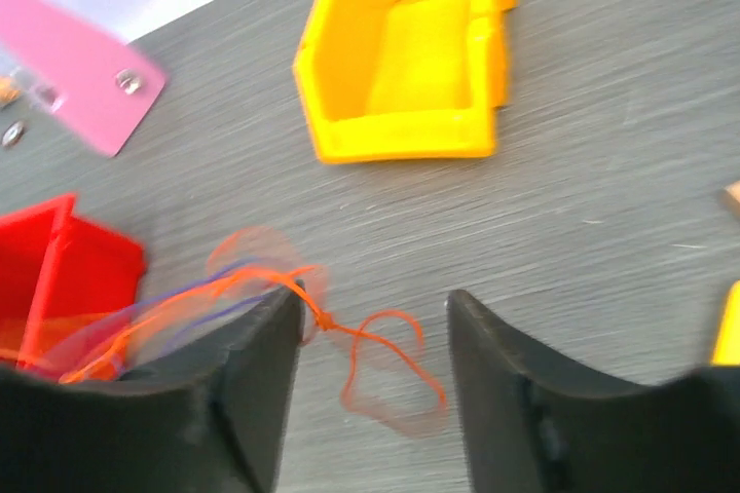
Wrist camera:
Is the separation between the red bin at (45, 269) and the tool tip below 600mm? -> yes
